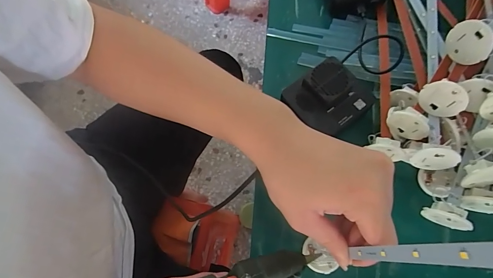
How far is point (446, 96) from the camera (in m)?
0.28
